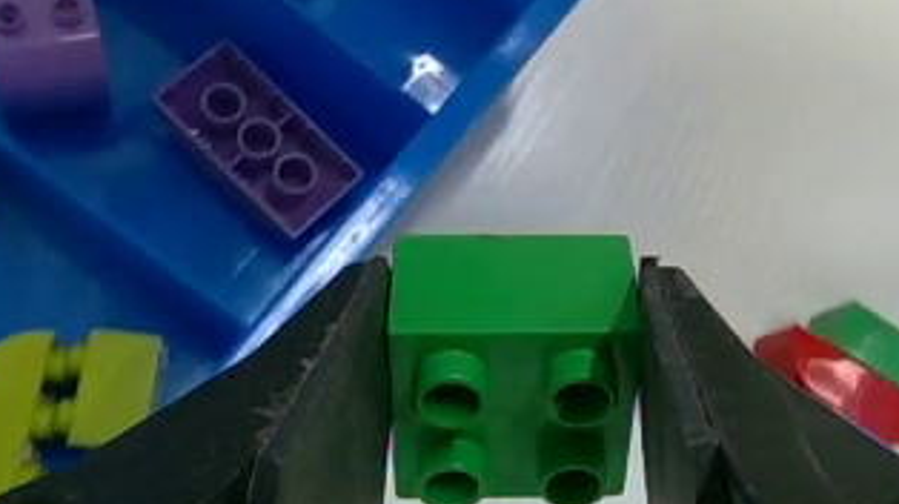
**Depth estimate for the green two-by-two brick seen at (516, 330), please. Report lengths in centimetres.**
Roughly 13.2 cm.

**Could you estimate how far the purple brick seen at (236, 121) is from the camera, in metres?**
Roughly 0.355 m.

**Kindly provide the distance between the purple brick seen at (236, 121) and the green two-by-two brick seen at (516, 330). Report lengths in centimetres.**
Roughly 24.7 cm.

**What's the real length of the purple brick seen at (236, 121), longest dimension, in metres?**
Roughly 0.064 m.

